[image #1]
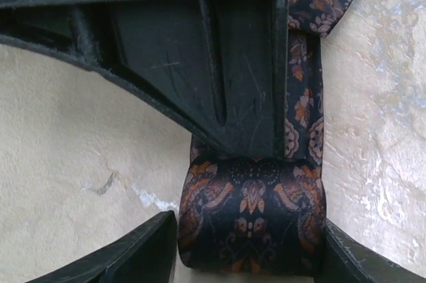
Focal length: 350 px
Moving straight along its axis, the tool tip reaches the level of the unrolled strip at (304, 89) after 6 cm.
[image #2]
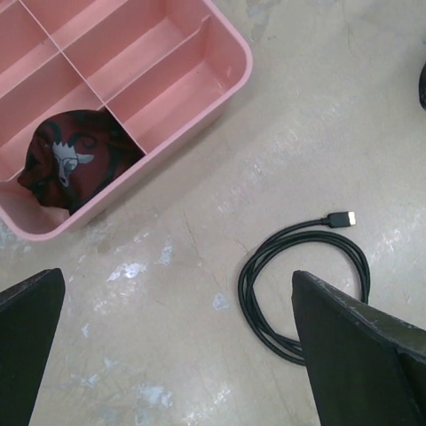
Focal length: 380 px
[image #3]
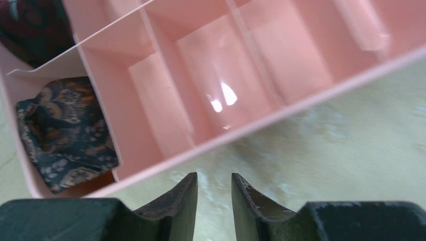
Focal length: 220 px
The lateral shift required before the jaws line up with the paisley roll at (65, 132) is 10 cm left.
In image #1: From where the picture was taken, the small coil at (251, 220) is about 13 cm away.
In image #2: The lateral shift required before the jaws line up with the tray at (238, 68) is 4 cm right.
